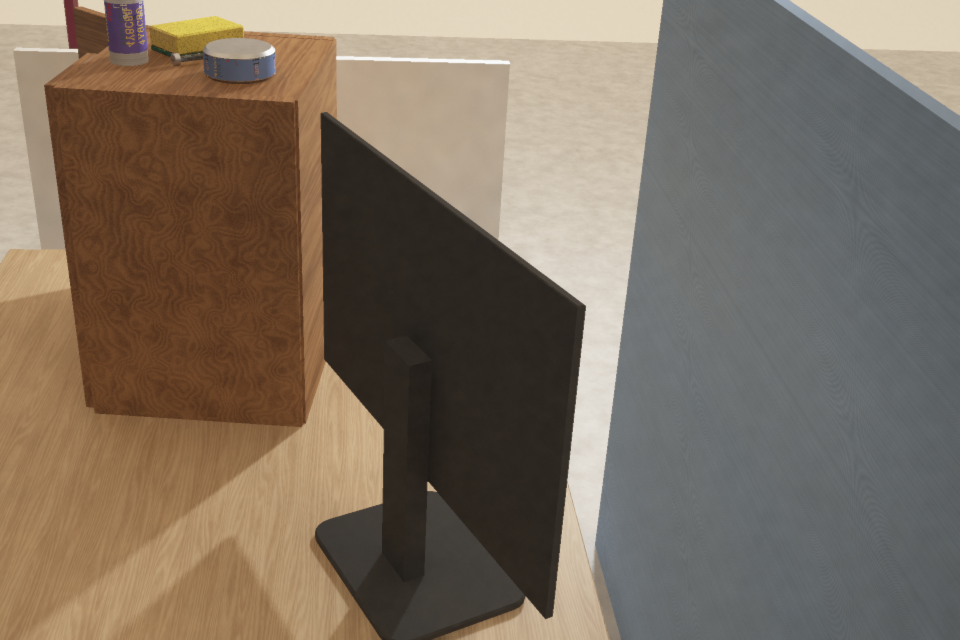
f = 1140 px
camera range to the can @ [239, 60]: 1.3 m.
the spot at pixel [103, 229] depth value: 1.4 m.
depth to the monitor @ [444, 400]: 1.1 m.
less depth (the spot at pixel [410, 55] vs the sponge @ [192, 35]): The sponge @ [192, 35].
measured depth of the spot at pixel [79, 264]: 1.4 m.
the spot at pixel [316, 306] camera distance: 1.5 m.
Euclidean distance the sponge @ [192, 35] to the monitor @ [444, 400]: 0.6 m.
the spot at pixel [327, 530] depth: 1.3 m.
